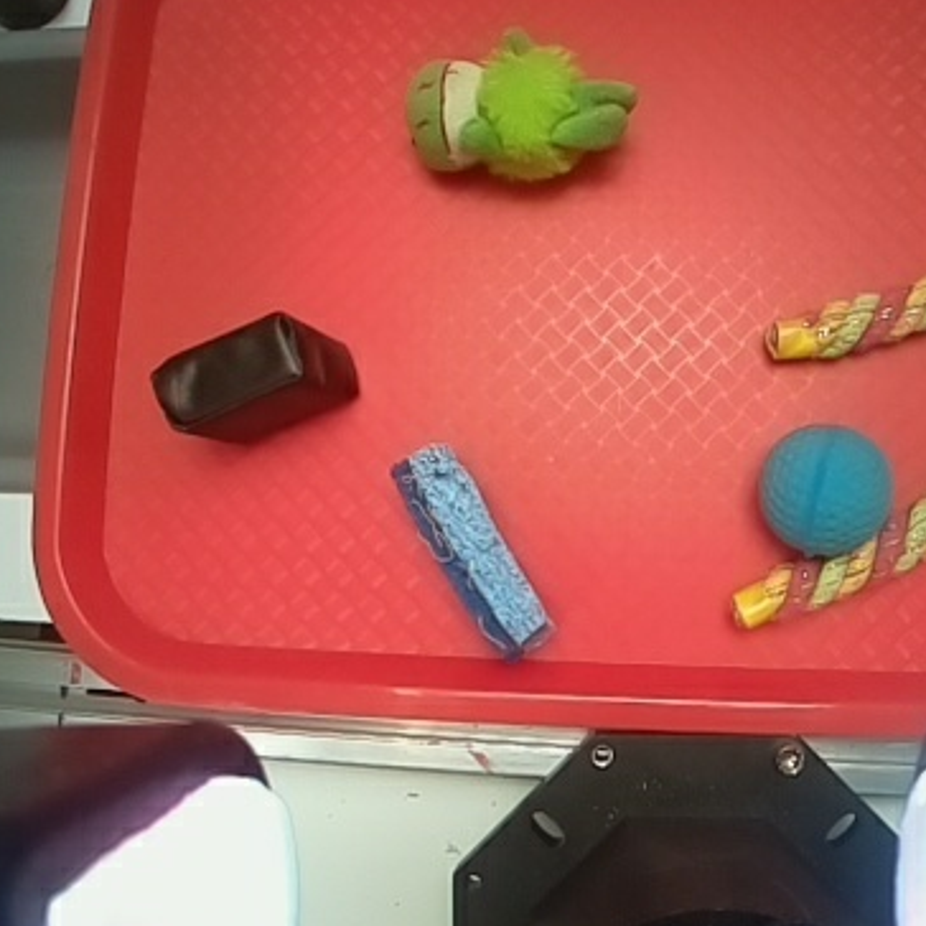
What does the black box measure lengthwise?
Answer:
6.0 centimetres
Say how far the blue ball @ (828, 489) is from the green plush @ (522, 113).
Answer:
15.5 centimetres
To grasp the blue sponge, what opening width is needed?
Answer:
2.1 centimetres
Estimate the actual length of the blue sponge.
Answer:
7.1 centimetres
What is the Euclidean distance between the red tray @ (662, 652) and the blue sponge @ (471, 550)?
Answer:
7.6 centimetres
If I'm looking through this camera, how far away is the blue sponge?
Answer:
26.4 centimetres
